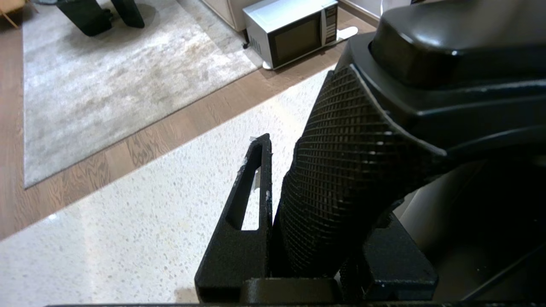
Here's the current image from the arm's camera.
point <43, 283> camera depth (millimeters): 323
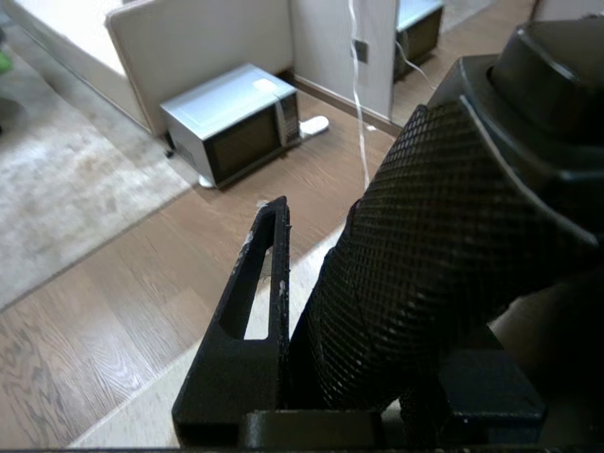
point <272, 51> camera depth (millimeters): 2028
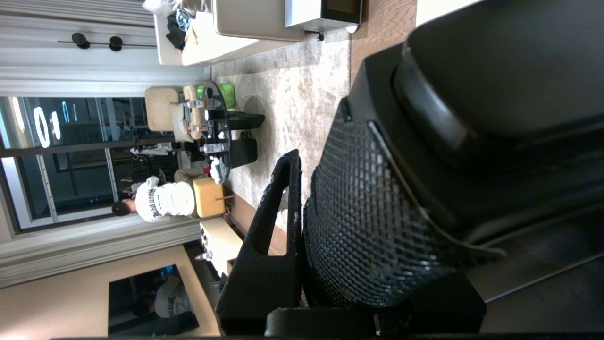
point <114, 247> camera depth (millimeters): 4092
